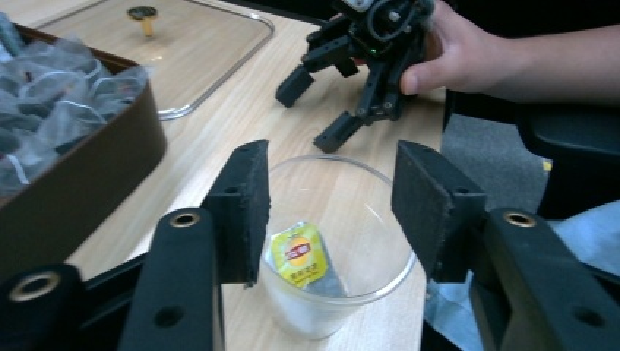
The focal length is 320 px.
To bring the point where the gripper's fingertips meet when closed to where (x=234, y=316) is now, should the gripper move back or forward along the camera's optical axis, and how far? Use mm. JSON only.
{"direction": "forward", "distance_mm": 75}

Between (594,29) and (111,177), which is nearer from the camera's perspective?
(111,177)

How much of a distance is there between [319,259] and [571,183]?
33.4 cm

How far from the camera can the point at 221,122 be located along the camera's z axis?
299 millimetres

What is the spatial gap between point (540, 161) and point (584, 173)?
1.12 metres

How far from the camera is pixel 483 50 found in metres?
0.27

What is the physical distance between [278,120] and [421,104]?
16.4 centimetres

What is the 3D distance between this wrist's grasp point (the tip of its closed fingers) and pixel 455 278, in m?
0.05

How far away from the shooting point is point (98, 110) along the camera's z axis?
0.689ft

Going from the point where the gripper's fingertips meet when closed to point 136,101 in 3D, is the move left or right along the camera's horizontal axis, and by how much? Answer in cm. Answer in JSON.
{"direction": "left", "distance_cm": 12.6}

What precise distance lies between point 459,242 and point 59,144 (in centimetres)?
21.3

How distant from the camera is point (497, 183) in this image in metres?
1.15

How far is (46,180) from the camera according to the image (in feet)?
0.55

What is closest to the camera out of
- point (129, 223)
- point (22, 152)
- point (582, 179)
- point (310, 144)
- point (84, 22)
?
point (22, 152)

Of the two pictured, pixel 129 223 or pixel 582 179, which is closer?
pixel 129 223

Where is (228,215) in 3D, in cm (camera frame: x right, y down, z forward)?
(-2.0, 1.0, 7.8)

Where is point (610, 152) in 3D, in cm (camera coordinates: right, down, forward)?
(27.4, -2.1, 28.8)

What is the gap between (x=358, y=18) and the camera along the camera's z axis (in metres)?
0.23

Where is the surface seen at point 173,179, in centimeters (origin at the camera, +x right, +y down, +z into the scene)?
(-10.8, 0.3, 24.9)

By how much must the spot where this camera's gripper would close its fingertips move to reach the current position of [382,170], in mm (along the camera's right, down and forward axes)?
(54, -7, 168)

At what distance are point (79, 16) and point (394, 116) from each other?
1.384ft

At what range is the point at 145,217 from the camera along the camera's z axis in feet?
0.73

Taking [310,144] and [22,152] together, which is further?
[310,144]

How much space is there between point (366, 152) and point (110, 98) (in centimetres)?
20.6

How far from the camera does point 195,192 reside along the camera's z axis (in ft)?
0.80

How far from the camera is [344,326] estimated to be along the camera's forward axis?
18.8 cm

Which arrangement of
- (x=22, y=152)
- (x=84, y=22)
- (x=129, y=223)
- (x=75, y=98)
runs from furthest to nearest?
(x=84, y=22) > (x=129, y=223) > (x=75, y=98) > (x=22, y=152)
